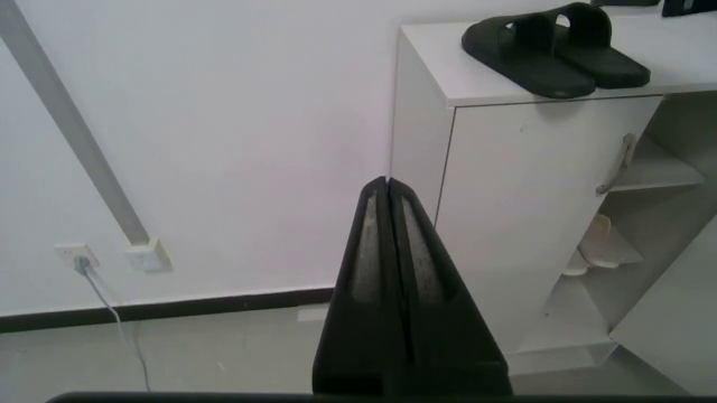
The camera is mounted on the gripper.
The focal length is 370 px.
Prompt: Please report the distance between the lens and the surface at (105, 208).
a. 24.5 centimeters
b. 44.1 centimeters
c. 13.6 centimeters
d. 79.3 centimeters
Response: d

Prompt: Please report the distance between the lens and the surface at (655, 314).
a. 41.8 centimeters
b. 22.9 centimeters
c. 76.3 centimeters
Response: c

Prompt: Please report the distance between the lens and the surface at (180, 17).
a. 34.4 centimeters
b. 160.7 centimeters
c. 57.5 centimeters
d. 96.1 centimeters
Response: c

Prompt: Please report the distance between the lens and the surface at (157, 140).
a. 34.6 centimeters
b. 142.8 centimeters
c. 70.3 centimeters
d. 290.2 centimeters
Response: c

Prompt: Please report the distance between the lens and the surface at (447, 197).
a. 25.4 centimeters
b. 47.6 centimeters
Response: b

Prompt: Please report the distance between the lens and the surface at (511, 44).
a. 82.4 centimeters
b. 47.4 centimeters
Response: b

